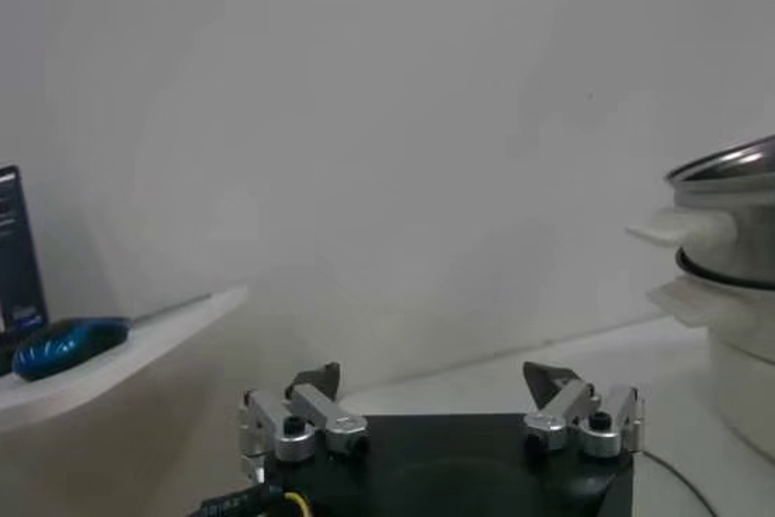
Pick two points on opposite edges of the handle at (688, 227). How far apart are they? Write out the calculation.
Actual size ~ 7.0 cm
Edge pixels: (634, 225), (736, 230)
Size in the image = sqrt((736 - 634)**2 + (230 - 225)**2) = 102 px
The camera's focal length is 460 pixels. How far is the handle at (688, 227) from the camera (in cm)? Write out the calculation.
Distance from the camera = focal length * actual size / size in the image = 460 * 7.0 / 102 = 31.6 cm
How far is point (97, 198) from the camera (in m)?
0.68
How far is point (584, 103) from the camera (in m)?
0.61
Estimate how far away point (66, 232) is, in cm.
69.7
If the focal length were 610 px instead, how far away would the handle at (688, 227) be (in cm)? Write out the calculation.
Distance from the camera = focal length * actual size / size in the image = 610 * 7.0 / 102 = 41.9 cm
